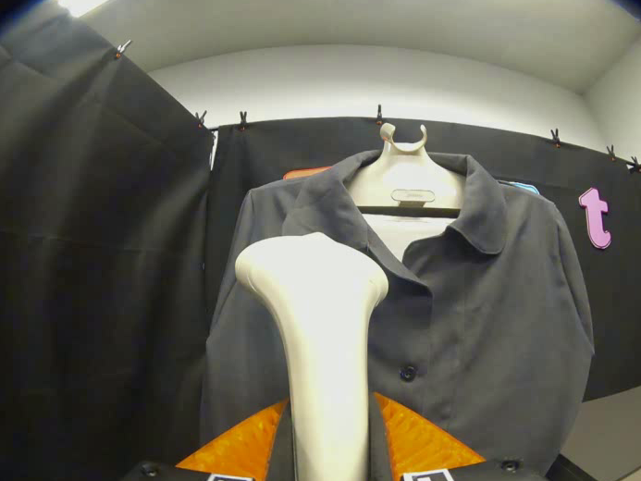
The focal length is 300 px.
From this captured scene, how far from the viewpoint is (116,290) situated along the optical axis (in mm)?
696

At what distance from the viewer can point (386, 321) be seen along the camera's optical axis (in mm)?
291

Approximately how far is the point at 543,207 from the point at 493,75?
212.3cm

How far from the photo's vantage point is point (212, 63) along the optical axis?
1.971 meters

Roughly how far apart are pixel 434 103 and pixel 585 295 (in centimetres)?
173.4

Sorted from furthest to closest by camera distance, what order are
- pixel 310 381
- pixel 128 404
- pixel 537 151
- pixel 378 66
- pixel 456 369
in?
pixel 378 66 > pixel 537 151 > pixel 128 404 > pixel 456 369 > pixel 310 381

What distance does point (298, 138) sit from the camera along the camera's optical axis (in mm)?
1251

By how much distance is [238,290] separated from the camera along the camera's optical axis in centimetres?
31.8

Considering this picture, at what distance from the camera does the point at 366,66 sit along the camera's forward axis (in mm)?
1734

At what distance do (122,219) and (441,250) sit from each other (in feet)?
2.781

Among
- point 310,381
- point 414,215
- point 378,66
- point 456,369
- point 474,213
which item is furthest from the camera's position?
point 378,66

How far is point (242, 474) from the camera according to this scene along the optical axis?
2.52 inches

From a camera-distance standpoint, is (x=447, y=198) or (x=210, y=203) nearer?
(x=447, y=198)

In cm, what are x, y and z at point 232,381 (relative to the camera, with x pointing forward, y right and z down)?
(27.3, -9.4, 16.5)

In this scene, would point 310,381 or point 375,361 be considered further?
point 375,361

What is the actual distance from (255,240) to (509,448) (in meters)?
0.412

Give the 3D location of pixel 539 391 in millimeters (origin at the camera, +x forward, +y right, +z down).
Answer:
(228, 244, 183)

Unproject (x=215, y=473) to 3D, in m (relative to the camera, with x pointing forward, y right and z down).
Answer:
(0.063, -0.035, 0.082)

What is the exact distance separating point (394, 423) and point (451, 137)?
1302mm

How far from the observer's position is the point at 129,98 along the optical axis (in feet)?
2.439

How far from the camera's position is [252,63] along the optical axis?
6.170 feet

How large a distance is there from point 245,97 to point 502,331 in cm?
205.1

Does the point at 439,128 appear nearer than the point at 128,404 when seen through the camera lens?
No
